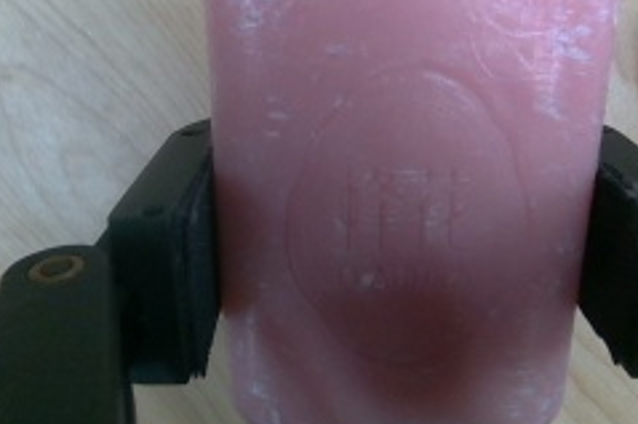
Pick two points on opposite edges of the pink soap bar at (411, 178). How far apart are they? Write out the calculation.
Actual size ~ 4.8 cm
Edge pixels: (217, 178), (591, 178)
Size in pixels = 591 - 217 = 374 px
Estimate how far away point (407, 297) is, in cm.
7.8
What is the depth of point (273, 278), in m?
0.08
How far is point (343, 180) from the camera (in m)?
0.07
